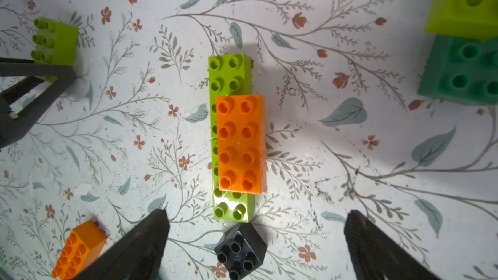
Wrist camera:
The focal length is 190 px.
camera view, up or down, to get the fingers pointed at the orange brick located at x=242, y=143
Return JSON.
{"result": "up"}
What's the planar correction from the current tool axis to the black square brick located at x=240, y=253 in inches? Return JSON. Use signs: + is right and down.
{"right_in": -0.6, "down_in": 3.0}
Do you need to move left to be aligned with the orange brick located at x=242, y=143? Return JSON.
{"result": true}
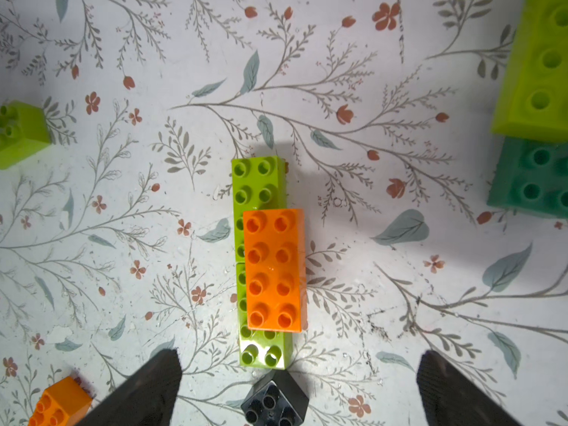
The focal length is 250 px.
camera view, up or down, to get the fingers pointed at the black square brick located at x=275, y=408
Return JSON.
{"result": "down"}
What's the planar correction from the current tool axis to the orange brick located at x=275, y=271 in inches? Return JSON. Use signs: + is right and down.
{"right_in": -0.6, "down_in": -0.1}
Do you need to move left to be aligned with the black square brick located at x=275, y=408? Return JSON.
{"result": true}
